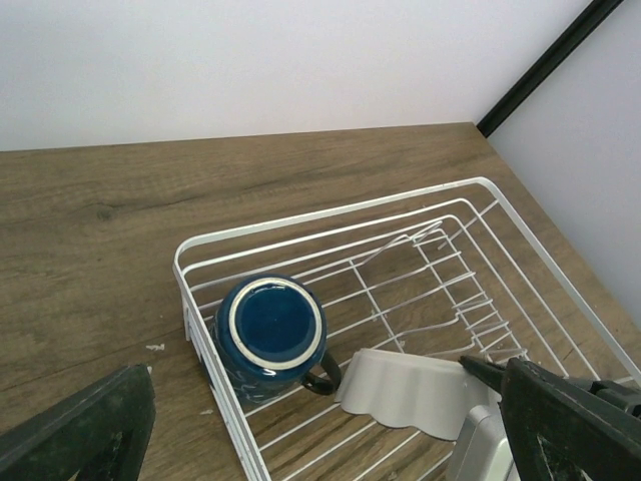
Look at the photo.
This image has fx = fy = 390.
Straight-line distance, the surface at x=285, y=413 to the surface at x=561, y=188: twenty-eight inches.
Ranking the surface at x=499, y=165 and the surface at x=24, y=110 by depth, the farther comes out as the surface at x=499, y=165.
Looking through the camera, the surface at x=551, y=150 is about thirty inches away.
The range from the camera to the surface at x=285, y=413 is fourteen inches.
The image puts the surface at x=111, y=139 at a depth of seventeen inches.
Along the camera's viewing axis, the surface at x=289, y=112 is twenty-one inches out.
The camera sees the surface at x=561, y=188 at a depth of thirty inches.
